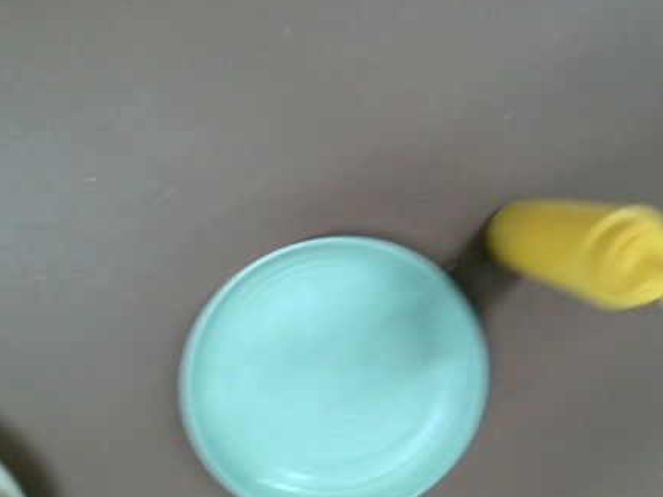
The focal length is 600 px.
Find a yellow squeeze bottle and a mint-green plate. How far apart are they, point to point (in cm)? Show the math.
Yellow squeeze bottle: pixel (612, 255), depth ≈ 26.8 cm
Mint-green plate: pixel (334, 377), depth ≈ 41.0 cm
Difference across the image ≈ 15.0 cm
Depth difference = 41.0 - 26.8 = 14.2 cm
Straight-line distance = √(difference across the image² + depth difference²) = √(15.0² + 14.2²) = 20.7 cm
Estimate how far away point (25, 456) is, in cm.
39.5
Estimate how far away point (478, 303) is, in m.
0.42
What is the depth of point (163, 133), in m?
0.36
